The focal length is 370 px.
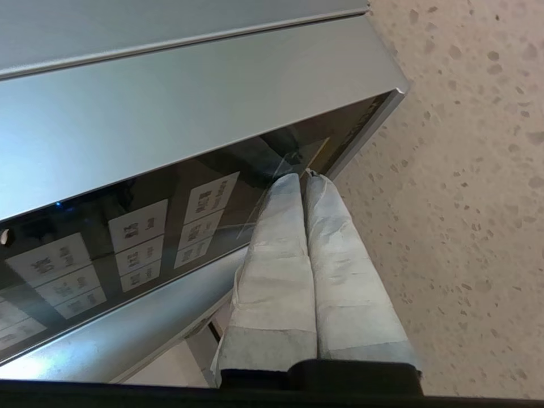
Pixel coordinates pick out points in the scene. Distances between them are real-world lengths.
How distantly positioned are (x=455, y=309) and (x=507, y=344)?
0.081ft

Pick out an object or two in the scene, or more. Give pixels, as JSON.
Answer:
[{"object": "button keypad", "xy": [139, 238]}]

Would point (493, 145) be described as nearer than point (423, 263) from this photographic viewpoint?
Yes

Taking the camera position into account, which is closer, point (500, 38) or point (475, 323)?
point (500, 38)

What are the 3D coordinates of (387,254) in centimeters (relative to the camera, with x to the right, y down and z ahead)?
(6.3, 2.7, 19.8)

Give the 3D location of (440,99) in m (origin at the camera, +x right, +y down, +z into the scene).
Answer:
(0.067, -0.042, 0.146)

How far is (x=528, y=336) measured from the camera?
15.3 centimetres

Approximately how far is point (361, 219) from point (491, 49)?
102 mm

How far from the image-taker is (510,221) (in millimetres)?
142

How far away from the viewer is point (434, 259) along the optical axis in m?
0.18

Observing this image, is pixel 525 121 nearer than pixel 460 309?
Yes

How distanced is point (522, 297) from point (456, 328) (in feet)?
0.14

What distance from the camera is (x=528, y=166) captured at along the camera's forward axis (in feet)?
0.43

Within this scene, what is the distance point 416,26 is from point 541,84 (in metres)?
0.05

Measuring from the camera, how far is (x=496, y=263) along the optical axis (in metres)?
0.15

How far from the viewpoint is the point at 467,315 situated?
173 mm

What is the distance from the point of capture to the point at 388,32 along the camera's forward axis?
0.498 ft

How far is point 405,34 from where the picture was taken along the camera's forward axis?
14.7 cm
